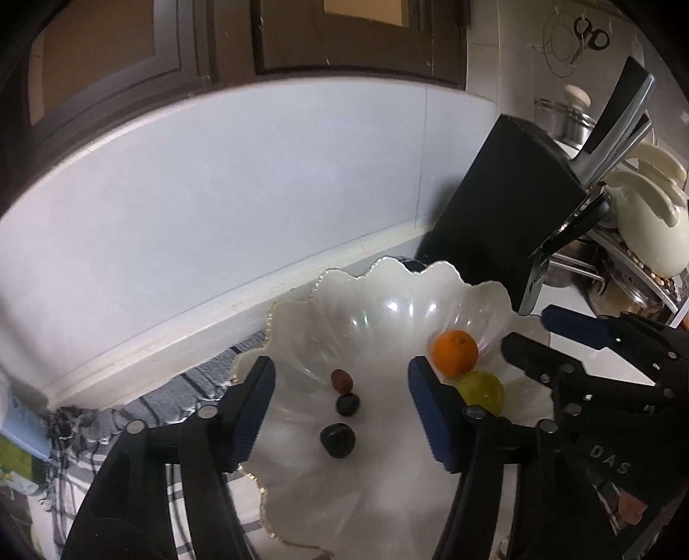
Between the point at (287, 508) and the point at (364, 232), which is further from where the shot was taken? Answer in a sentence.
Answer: The point at (364, 232) sits farther back.
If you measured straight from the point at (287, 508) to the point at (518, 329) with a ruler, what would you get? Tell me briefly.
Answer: About 9.9 inches, straight-line.
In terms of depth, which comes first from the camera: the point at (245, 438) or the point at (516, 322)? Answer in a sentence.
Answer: That would be the point at (245, 438).
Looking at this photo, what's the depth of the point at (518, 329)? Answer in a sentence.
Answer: It's roughly 8.7 inches from the lens.
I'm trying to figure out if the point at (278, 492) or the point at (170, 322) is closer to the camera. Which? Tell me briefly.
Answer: The point at (278, 492), it seems.
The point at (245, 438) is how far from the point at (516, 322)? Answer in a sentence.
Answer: The distance is about 10.1 inches.
